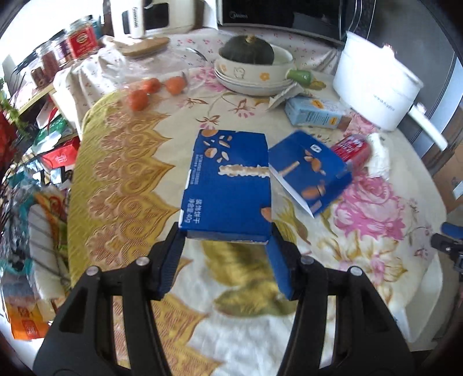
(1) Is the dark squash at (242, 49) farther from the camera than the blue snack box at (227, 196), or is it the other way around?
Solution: The dark squash, I'd say.
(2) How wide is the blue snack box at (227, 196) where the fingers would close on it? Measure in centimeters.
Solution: 6 centimetres wide.
